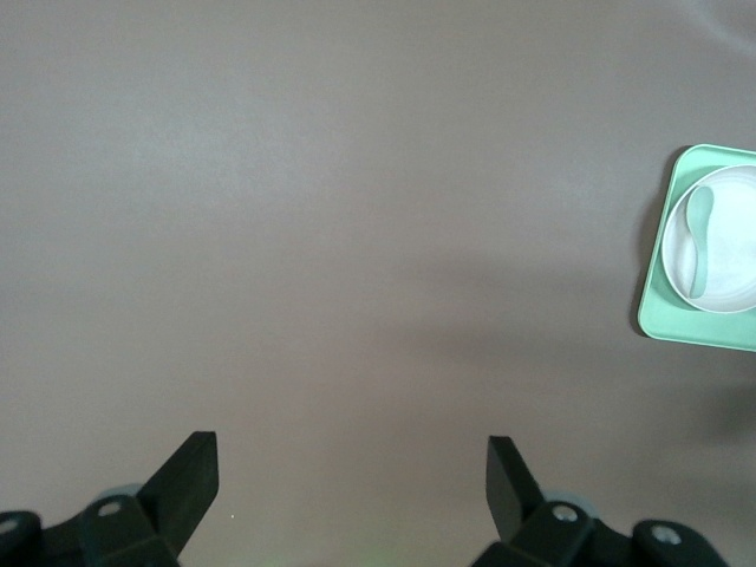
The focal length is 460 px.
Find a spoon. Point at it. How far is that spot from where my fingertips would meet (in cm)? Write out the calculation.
Where the fingertips would meet: at (352, 461), depth ≈ 16.4 cm
Spoon: at (702, 197), depth ≈ 60.6 cm
Forward = object depth - fingertip depth = 60.6 - 16.4 = 44.2 cm
Right of the fingertips ≈ 43.9 cm
Down from the fingertips ≈ -18.4 cm
Straight-line distance = √(forward² + right² + down²) = √(44.2² + 43.9² + (-18.4)²) = 65.0 cm
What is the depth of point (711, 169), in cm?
60.5
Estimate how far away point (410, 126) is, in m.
0.585
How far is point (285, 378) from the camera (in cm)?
63.4
